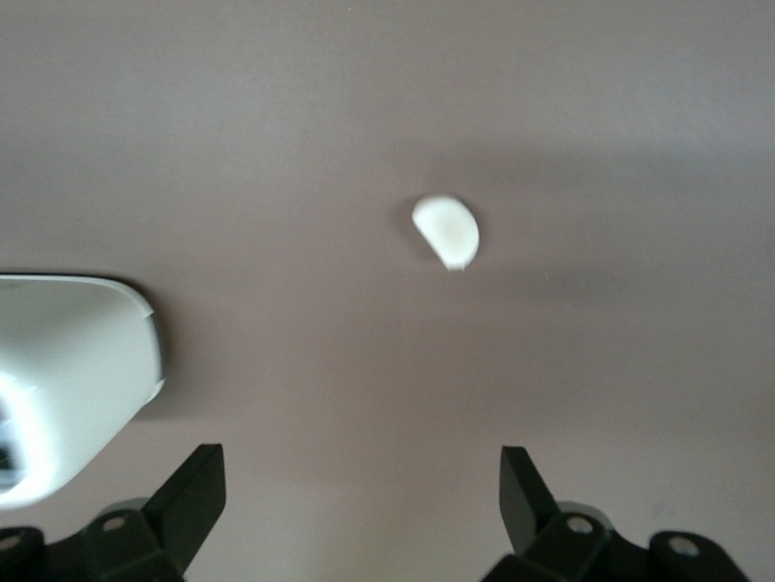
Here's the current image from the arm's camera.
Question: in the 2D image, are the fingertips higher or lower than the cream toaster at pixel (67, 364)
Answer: lower

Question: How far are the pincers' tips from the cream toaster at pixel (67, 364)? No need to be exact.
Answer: 277 mm

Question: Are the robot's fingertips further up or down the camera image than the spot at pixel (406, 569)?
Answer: up

